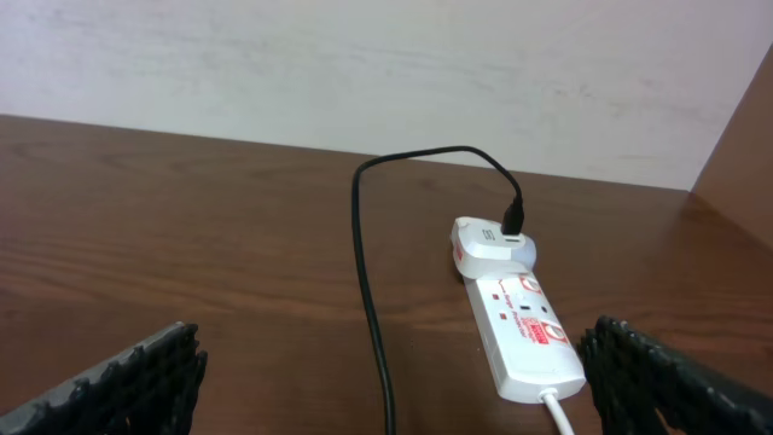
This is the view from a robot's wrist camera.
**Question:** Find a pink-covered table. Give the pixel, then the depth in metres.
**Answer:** I can't find the pink-covered table in this picture.

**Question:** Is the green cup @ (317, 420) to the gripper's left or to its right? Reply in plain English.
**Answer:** I can't spot any green cup.

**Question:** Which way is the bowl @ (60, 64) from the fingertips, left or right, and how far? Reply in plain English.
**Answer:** I can't tell, because I don't see any bowl.

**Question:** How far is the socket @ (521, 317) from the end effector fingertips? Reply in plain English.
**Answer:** About 0.242 m.

